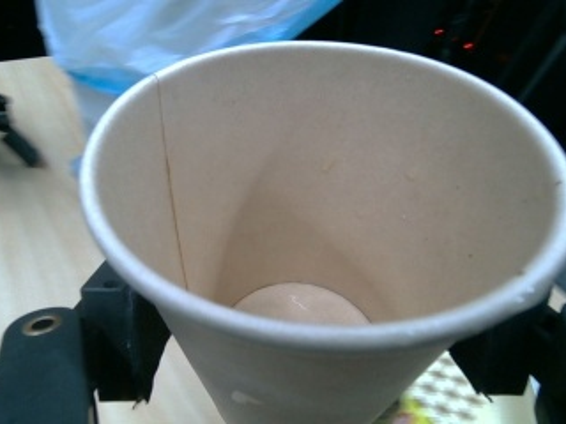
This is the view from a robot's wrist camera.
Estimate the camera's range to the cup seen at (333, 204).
12.8 centimetres
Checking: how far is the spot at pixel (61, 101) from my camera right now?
47.2 centimetres
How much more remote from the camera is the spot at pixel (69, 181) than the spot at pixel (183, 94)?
30.3 centimetres
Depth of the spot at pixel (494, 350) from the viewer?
7.2 centimetres
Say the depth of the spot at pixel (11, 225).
34.0 centimetres
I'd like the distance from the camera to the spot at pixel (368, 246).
12.9 centimetres
